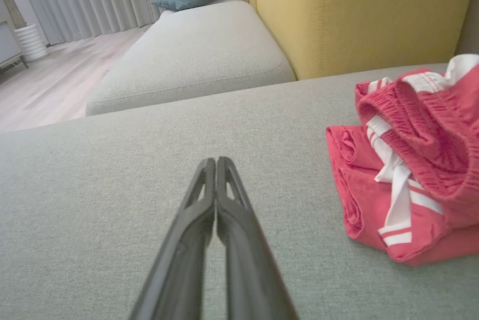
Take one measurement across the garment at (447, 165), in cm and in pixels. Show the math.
True size ≈ 13.2 cm
Edges: (442, 76), (453, 256)
Size in pixels = √((453 − 442)² + (256 − 76)²) = 180 px
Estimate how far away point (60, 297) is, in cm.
21.8
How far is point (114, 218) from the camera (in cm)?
26.8
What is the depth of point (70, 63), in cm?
258.8
